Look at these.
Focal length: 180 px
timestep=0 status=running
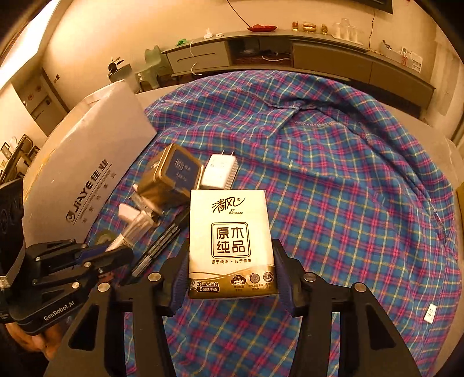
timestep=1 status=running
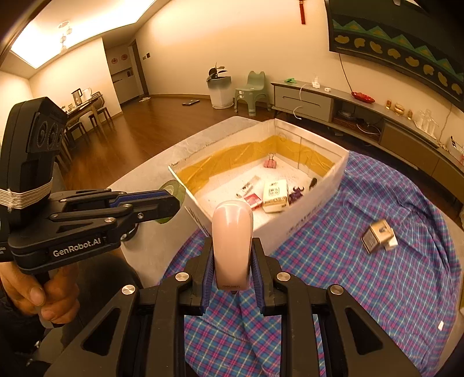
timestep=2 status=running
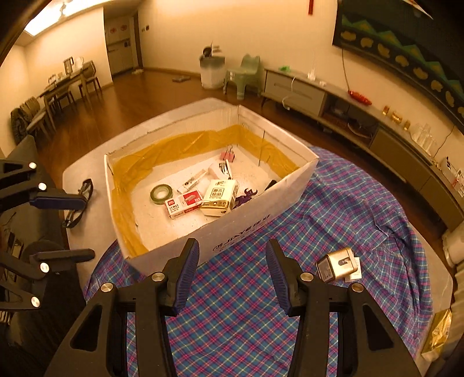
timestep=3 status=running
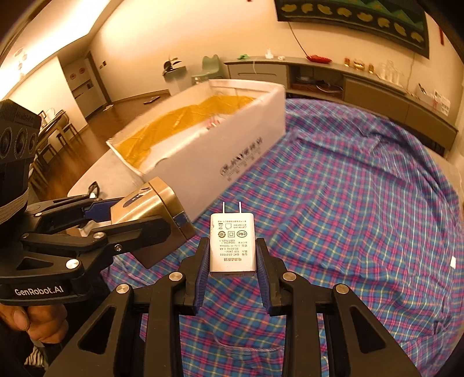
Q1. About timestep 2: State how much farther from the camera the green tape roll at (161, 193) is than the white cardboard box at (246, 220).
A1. 12cm

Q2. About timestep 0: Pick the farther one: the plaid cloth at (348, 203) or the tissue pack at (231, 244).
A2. the plaid cloth

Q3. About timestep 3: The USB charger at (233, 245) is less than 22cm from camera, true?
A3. yes

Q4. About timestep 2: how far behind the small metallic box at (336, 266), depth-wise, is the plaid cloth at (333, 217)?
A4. 10cm

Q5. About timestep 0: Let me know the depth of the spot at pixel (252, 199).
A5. 12cm

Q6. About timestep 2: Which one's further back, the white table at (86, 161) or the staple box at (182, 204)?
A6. the white table

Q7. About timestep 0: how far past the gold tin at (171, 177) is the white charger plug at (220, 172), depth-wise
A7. 3cm

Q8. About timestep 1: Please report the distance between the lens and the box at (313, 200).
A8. 28cm

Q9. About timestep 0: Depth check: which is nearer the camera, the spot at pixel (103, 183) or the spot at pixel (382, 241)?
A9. the spot at pixel (382, 241)

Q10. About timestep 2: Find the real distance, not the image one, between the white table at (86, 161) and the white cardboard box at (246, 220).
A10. 56cm

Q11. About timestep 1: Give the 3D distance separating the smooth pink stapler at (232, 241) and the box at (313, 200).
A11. 22cm

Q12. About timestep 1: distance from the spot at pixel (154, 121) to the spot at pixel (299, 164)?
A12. 260cm

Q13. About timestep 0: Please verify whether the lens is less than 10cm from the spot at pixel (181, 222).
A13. no

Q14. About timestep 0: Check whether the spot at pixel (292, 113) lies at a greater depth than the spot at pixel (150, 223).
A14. yes

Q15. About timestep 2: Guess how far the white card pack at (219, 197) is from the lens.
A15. 31cm

